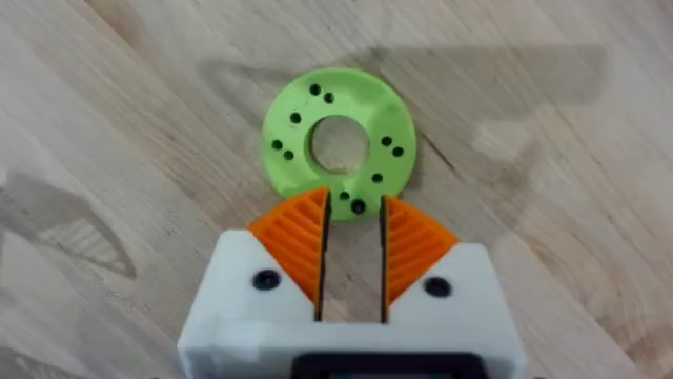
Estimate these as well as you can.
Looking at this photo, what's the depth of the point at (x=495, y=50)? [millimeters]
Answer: About 218 millimeters from the camera.
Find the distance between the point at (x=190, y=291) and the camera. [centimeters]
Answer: Maybe 26.7 centimeters.
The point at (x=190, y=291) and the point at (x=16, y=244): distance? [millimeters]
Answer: 128 millimeters or so.
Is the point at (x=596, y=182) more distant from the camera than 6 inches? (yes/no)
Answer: yes
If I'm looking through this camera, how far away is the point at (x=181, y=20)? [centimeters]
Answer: Estimated at 22.6 centimeters.
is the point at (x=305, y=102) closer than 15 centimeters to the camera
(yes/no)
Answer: no
